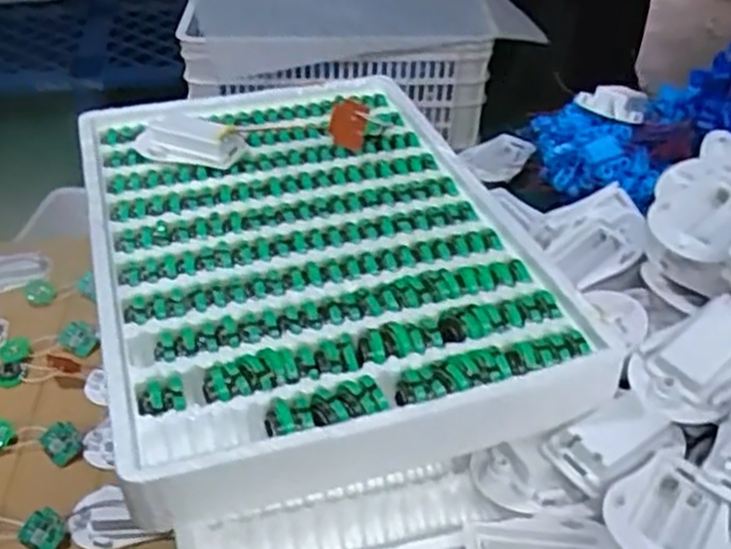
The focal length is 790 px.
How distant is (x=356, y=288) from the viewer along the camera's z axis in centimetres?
44.8

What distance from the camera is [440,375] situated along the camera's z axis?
1.269ft

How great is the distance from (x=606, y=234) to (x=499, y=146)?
9.12 inches

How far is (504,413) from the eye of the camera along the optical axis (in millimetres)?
383

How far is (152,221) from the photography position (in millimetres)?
494

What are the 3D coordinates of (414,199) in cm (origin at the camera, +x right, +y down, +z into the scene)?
(3.2, -4.9, 52.2)

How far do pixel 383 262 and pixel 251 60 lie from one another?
867 mm

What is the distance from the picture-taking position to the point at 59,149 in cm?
209.0

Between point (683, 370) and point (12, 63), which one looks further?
point (12, 63)

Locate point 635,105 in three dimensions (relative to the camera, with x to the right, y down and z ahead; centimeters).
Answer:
(21.1, -13.3, 64.2)

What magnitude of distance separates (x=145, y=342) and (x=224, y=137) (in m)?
0.184

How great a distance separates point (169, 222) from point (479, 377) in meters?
0.224

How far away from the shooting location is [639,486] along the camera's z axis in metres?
0.360

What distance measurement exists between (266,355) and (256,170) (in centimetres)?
18.7

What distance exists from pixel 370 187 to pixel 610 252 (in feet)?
0.519

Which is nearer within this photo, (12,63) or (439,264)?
(439,264)

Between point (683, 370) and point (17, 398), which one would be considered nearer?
point (683, 370)

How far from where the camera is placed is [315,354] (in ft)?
1.330

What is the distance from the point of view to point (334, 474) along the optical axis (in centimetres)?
36.2

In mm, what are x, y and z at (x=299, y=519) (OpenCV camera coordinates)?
(-33, 122, 392)

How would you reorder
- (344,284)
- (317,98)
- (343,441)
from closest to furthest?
(343,441) < (344,284) < (317,98)

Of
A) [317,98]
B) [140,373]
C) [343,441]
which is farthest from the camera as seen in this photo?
[317,98]

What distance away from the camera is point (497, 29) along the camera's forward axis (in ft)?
4.468
